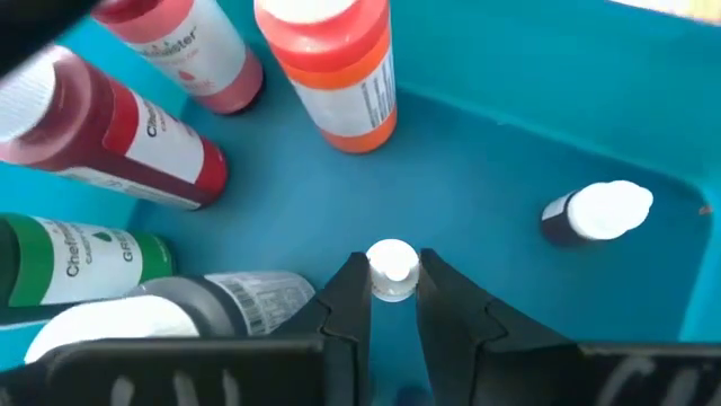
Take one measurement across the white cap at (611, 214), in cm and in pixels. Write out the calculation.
Physical size ≈ 1.8 cm
Opposite edges: (607, 183), (614, 237)
Size in pixels = √((614 − 607)² + (237 − 183)²) = 54 px
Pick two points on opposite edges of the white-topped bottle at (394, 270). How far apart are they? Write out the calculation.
Physical size ≈ 1.7 cm
Opposite edges: (390, 240), (399, 300)
Size in pixels = √((399 − 390)² + (300 − 240)²) = 61 px
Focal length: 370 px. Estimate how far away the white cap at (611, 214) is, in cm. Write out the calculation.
Depth = focal length × physical size ÷ size in pixels = 370 × 1.8 ÷ 54 = 12.3 cm
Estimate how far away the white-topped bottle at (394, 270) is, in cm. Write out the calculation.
Depth = focal length × physical size ÷ size in pixels = 370 × 1.7 ÷ 61 = 10.3 cm
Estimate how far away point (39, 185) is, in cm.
13.1
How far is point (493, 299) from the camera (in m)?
0.074
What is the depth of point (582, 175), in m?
0.155
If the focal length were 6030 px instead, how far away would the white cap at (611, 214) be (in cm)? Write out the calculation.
Depth = focal length × physical size ÷ size in pixels = 6030 × 1.8 ÷ 54 = 201.0 cm
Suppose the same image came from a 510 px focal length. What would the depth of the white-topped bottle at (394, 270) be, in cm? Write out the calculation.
Depth = focal length × physical size ÷ size in pixels = 510 × 1.7 ÷ 61 = 14.2 cm
